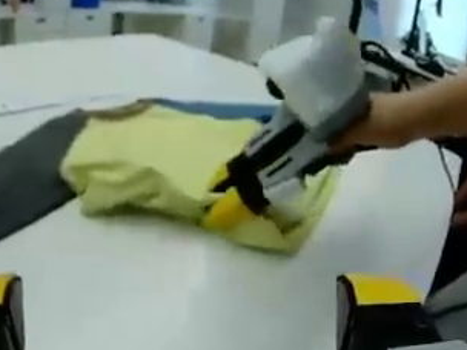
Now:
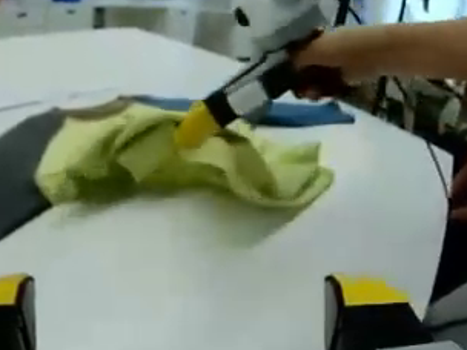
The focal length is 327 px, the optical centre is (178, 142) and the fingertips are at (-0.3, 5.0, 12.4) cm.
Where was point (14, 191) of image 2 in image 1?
[40, 184]
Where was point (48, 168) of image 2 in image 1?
[73, 162]
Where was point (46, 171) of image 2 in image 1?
[72, 164]
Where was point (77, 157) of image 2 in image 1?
[101, 154]
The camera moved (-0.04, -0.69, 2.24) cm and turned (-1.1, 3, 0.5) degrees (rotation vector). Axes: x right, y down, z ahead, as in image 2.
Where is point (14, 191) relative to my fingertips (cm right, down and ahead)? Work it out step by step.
In image 1: (40, 184)
Lens distortion: large, but it has little effect on this depth
Without the rotation = (40, 184) rotated by (1.1, -3, -0.5) degrees = (20, 180)
Parallax in y = 180 - 191 = -11 px
Pixels from centre = 180 - 142 = 38 px
Depth = (focal length * move down - pixels from centre * move ahead) / parallax = (327 * (-0.69) - 38 * 2.24) / (-11) = (-225.63 - 85.12) / (-11) = -310.75 / (-11) = 28.2 cm
Right of the camera ≈ -15.6 cm
Down from the camera ≈ 4.6 cm
Offset = (right, down, depth) - fingertips = (-15.6, 4.6, 28.2) - (-0.3, 5.0, 12.4) = (-15.3, -0.4, 15.8) cm
Between the fingers? no
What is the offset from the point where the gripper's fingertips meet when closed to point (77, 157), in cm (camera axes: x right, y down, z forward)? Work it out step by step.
In image 1: (101, 154)
Lens distortion: small
Without the rotation = (101, 154) rotated by (1.1, -3, -0.5) degrees = (83, 149)
Parallax in y = 149 - 157 = -8 px, too small to triangulate
Depth by eye ≈ 29.6 cm
Right of the camera ≈ -9.4 cm
Down from the camera ≈ 1.3 cm
Offset = (right, down, depth) - fingertips = (-9.4, 1.3, 29.6) - (-0.3, 5.0, 12.4) = (-9.1, -3.7, 17.2) cm
Between the fingers? no
